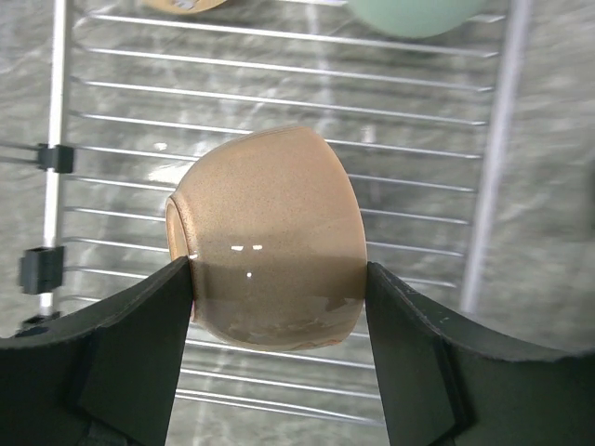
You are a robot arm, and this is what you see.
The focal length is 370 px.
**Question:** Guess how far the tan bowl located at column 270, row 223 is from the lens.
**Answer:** approximately 5.3 in

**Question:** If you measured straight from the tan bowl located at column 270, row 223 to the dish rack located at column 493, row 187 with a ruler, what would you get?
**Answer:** approximately 6.9 in

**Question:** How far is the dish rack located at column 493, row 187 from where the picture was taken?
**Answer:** approximately 9.3 in

